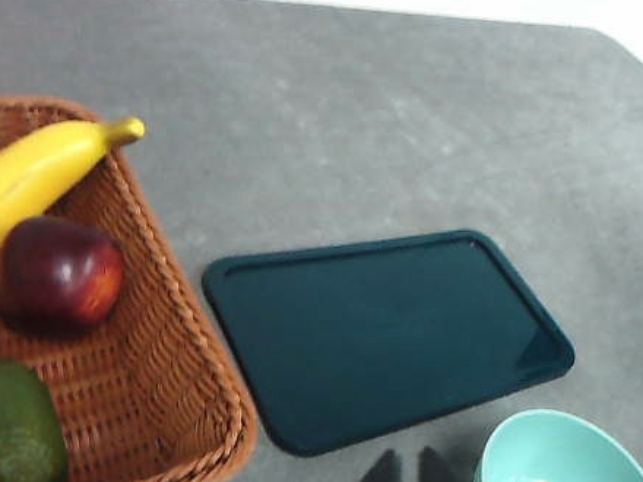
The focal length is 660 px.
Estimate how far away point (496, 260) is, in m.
0.595
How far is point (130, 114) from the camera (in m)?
0.558
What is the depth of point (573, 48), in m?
1.045
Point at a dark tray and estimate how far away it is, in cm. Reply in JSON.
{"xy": [385, 332], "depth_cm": 48.9}
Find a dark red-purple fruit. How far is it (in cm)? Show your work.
Pixel: (60, 272)
Opposite edges: (50, 335), (68, 220)
Apparent size = √((68 - 50)² + (335 - 220)²) = 116 px
Physical size ≈ 6.3 cm
Depth = focal length · physical size / apparent size = 660 · 6.3 / 116 = 35.8 cm
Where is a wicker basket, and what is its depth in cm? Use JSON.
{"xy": [174, 381], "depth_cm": 36.0}
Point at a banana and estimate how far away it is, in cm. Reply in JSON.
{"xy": [8, 213], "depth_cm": 37.4}
